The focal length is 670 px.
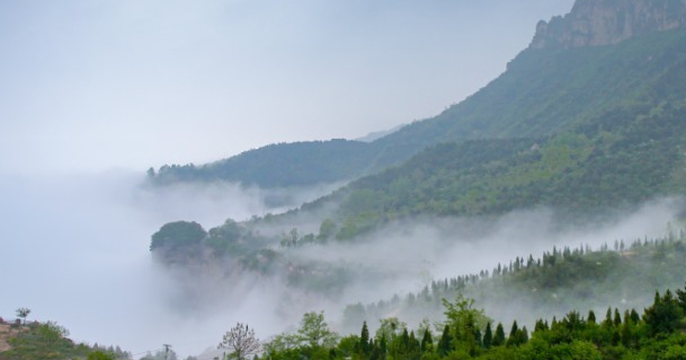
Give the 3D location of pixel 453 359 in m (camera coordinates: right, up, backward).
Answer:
(7.75, -12.52, -46.32)

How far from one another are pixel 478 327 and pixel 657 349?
1197 inches

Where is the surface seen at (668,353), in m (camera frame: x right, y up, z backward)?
(17.38, -9.29, -34.25)

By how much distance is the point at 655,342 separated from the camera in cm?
3830

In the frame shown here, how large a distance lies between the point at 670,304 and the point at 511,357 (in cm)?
1165

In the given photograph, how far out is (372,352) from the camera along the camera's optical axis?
180ft

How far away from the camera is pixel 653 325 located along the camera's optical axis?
43172 mm

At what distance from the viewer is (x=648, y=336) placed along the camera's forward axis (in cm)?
4202

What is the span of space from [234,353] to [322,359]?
1411cm

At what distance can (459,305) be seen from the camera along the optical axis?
228 feet

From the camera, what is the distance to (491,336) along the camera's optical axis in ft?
189

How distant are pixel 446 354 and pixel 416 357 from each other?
15.6 feet

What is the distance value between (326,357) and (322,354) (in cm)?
34

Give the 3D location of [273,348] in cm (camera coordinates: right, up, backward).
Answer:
(-657, -1618, -6575)

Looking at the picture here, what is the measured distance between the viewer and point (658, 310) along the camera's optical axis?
4323 centimetres

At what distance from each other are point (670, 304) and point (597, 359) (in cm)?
1046

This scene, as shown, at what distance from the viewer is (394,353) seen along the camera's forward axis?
53332mm

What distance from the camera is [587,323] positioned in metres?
46.3
